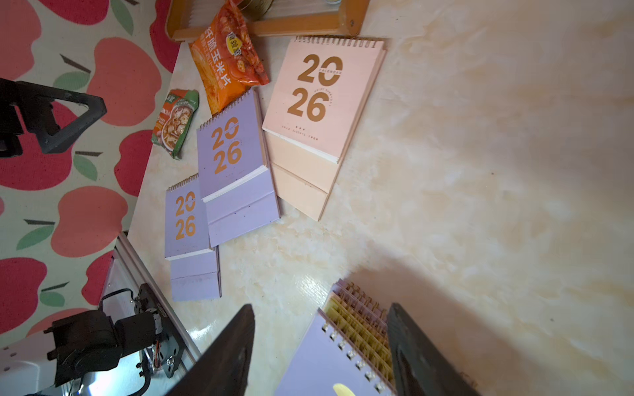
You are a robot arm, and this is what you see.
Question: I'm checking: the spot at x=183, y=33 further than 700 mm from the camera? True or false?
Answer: false

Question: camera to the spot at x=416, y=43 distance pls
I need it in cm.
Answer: About 24.7 cm.

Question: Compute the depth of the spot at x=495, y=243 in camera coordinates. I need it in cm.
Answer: The depth is 19.5 cm.

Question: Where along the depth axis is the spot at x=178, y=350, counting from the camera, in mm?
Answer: The depth is 414 mm.

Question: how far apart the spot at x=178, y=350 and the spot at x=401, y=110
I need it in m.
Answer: It's about 0.534 m.

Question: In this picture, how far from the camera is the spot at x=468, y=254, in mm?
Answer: About 204 mm from the camera.

